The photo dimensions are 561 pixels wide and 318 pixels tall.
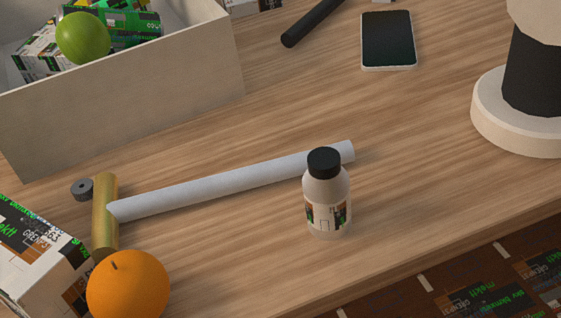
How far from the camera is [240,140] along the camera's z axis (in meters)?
0.623

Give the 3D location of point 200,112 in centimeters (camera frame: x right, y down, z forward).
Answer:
(-10.6, -6.1, 67.2)

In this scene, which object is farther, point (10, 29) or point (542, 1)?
point (10, 29)

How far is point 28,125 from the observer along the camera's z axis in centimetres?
57.3

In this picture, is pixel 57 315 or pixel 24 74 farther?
pixel 24 74

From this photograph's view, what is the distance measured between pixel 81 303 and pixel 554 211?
469 mm

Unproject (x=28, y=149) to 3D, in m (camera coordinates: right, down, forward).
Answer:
(-0.293, -0.011, 0.590)

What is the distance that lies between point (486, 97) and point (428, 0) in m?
0.309

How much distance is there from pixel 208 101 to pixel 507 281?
101.2 cm

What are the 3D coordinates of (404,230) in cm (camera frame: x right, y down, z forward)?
(12.1, 6.9, 49.4)

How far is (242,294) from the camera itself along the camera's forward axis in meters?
0.465

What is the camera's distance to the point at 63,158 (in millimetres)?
618

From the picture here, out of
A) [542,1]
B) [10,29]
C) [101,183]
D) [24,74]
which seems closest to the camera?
[542,1]

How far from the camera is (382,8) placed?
81.7 cm

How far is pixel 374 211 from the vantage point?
51.6cm

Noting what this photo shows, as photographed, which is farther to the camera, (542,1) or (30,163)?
(30,163)

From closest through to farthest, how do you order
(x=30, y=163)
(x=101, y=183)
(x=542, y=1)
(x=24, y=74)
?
(x=542, y=1)
(x=101, y=183)
(x=30, y=163)
(x=24, y=74)

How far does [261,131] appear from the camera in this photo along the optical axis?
63.1 cm

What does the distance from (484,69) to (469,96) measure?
0.064 metres

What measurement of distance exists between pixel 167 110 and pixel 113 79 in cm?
8.1

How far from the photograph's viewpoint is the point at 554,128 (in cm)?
52.0

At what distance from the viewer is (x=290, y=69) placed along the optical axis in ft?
2.372

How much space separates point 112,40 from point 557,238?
4.140 ft
